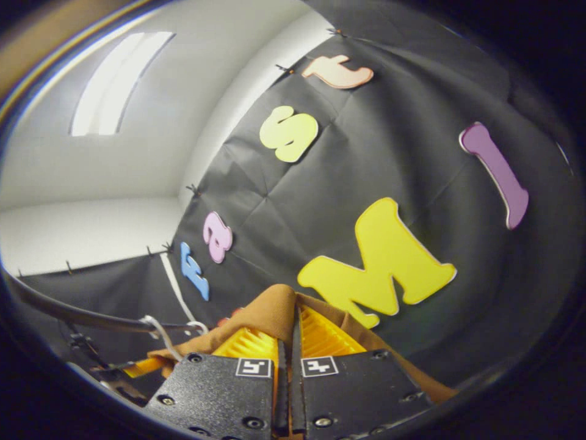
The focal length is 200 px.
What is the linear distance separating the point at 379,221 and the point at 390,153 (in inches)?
7.85

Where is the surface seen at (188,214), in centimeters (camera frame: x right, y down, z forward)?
(-58.0, -4.0, 98.5)

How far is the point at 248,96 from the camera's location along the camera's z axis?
1.323 meters

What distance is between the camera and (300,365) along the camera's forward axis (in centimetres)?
6.1

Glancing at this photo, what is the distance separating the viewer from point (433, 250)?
1.132ft

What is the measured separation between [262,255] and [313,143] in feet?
1.463

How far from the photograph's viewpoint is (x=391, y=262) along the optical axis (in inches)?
15.59

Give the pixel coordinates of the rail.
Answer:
(77, 315)

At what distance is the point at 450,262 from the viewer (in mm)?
318

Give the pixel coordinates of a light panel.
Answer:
(119,79)

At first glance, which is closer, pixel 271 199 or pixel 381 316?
pixel 381 316

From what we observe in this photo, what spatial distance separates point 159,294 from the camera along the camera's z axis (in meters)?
0.873

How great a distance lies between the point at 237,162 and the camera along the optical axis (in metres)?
0.760

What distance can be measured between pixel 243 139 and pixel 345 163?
1.568 ft

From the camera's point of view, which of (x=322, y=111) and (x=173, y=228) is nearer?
(x=322, y=111)

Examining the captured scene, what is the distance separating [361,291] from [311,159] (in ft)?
1.446

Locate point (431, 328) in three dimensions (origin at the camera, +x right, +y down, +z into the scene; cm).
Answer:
(34.3, 29.4, 31.3)

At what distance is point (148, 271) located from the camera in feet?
3.085

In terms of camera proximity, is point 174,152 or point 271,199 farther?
point 174,152
